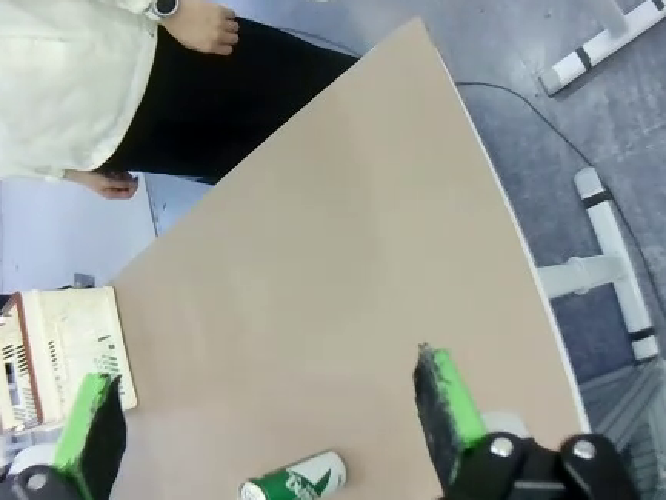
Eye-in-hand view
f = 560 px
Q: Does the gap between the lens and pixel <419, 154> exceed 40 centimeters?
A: Yep
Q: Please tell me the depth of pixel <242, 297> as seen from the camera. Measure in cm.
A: Around 78.9 centimeters
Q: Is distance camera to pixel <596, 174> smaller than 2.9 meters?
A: Yep
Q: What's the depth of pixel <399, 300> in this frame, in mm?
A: Around 605 millimeters
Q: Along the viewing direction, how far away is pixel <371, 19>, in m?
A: Around 1.840 meters
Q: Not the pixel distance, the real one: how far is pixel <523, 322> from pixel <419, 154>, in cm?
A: Around 20.8 centimeters
